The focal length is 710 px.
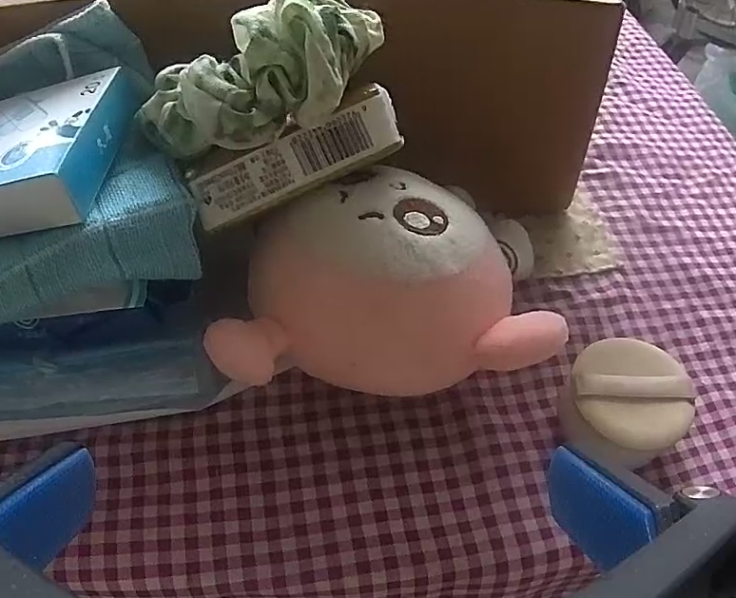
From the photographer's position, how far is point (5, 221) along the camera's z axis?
200mm

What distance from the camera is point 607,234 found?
340 mm

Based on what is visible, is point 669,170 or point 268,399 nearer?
point 268,399

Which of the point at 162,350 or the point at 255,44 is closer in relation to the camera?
the point at 255,44

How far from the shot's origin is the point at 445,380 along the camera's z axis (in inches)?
9.21

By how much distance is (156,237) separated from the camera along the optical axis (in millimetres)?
213

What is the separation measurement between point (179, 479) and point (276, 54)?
144 millimetres

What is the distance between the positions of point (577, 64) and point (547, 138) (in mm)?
39

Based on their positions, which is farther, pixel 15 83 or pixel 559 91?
pixel 559 91

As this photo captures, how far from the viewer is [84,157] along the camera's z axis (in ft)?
0.669

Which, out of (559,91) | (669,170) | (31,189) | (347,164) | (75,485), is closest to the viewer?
(75,485)

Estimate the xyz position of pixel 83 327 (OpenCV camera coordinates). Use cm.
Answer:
(-10.6, 1.1, 25.1)

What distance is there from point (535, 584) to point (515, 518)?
0.080ft

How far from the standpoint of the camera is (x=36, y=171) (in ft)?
0.630

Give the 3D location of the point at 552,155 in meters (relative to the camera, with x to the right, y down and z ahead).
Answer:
(0.085, -0.066, 0.316)

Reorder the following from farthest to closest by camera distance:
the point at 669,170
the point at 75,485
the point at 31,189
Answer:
the point at 669,170, the point at 31,189, the point at 75,485

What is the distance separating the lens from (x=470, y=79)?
0.932 ft

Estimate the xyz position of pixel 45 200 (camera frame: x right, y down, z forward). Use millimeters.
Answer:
(-96, -29, 195)

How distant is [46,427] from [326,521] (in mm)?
105

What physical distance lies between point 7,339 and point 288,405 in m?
0.109

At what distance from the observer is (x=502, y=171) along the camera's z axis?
321 mm

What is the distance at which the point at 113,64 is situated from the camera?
248 mm

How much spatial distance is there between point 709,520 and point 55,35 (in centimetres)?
25.3
